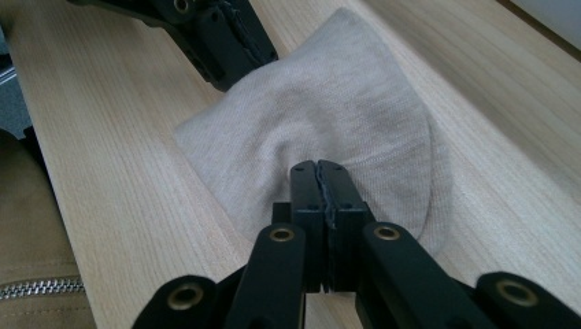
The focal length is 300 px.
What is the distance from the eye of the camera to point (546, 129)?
0.376 feet

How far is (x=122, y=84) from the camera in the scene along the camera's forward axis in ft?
0.510

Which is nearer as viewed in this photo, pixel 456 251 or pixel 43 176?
pixel 456 251

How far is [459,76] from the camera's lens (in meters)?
0.127

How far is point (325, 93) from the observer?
0.294 ft

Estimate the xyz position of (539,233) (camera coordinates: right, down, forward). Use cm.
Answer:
(8.8, 2.4, 10.4)

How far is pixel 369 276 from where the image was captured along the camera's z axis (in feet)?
0.201

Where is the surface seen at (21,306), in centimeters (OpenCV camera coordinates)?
(-12.8, 6.8, 14.2)

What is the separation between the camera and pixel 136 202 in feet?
0.434

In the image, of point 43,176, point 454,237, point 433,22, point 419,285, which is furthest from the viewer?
point 43,176

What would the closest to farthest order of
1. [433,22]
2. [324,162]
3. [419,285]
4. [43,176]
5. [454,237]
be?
[419,285]
[324,162]
[454,237]
[433,22]
[43,176]

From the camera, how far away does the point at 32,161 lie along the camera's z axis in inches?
8.19

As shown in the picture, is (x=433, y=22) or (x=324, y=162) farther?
(x=433, y=22)

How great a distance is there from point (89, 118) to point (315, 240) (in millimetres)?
144

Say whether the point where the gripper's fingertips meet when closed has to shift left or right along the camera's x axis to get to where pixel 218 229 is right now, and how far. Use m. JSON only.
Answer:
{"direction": "left", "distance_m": 0.038}

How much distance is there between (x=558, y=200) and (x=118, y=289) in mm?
171

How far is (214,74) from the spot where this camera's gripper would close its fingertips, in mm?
56

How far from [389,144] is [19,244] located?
195 mm

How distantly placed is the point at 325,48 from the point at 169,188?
3.48 inches

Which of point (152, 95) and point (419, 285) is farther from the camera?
point (152, 95)

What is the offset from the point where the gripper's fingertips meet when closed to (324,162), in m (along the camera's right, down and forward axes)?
(0.001, -0.007, -0.025)

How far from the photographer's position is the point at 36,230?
16.5 centimetres

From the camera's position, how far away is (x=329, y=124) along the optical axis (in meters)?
0.091

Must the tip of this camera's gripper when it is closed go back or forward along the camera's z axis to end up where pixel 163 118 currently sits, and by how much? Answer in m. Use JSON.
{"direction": "forward", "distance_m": 0.032}

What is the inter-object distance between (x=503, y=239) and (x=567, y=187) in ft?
0.101

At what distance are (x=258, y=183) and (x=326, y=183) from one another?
26mm

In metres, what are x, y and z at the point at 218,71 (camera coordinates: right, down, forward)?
(-0.028, -0.036, 0.116)
